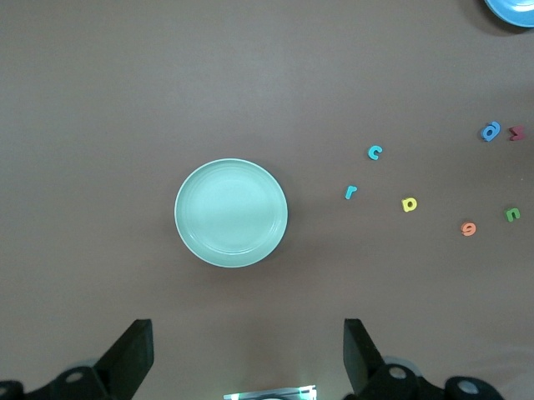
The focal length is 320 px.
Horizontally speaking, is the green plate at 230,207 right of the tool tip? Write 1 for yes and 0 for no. 0
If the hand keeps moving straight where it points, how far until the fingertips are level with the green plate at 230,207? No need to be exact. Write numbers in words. four hundred twenty-five millimetres
